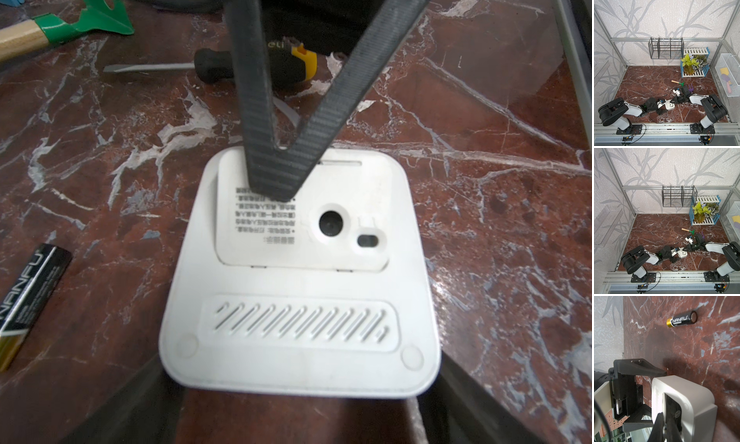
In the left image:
side shift to align with the small wooden-handled green rake near (8, 42) = Left 0.218 meters.
required TCP move to reach the battery near (18, 312) = Left 0.117 meters, up 0.003 meters and forward 0.017 meters.
gripper advance to level with the small wooden-handled green rake near (8, 42) = 0.166 meters.
nearest to tool tip (the black-and-yellow screwdriver near (286, 66) vs the alarm near (299, 292)) = The alarm.
required vertical end effector shift to the small wooden-handled green rake near (8, 42), wrist frame = Up 0.104 meters.
